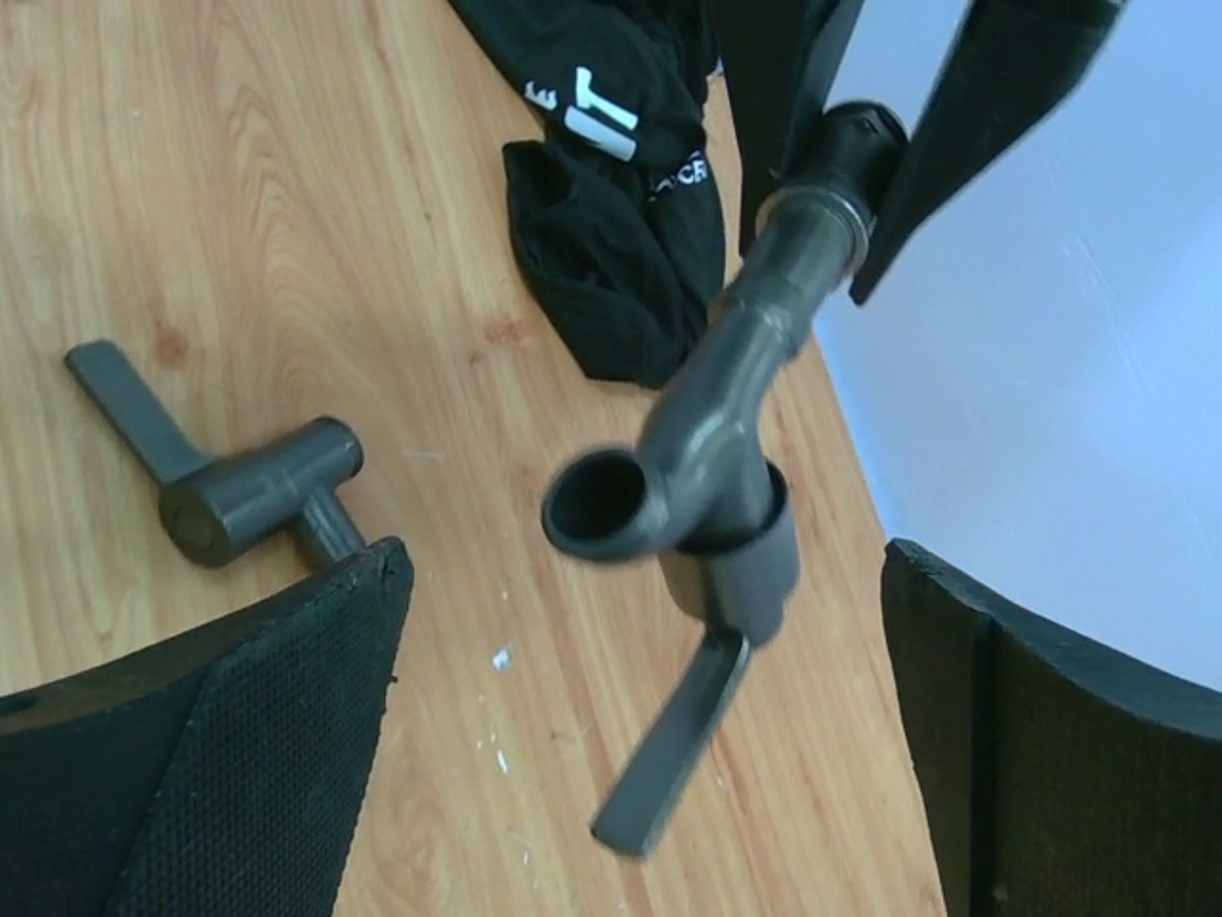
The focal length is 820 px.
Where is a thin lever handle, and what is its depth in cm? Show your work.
Position in the image: (634, 816)
Endpoints: (614, 849), (741, 635)
Span in pixels = sqrt((741 - 614)^2 + (849 - 635)^2) = 249 px
True span ≈ 4.9 cm
Depth = focal length * true span / span in pixels = 820 * 4.9 / 249 = 16.1 cm
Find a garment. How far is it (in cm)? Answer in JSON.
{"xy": [617, 228], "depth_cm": 49.4}
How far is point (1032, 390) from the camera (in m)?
0.692
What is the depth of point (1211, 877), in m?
0.060
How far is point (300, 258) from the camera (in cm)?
33.7
